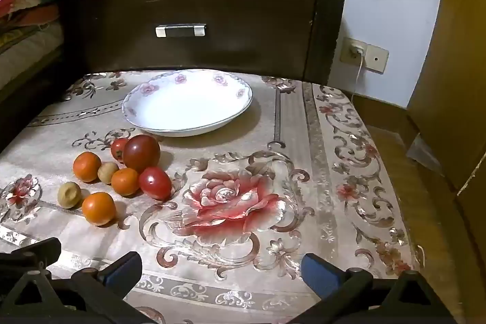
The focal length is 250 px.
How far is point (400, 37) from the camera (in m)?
0.567
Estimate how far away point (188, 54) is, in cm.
41.6
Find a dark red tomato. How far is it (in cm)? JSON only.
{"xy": [155, 182], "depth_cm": 23.7}
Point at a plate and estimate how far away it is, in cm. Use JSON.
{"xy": [183, 103], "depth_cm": 35.9}
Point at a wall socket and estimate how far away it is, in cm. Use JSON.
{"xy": [375, 58], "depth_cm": 65.1}
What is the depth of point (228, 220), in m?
0.229
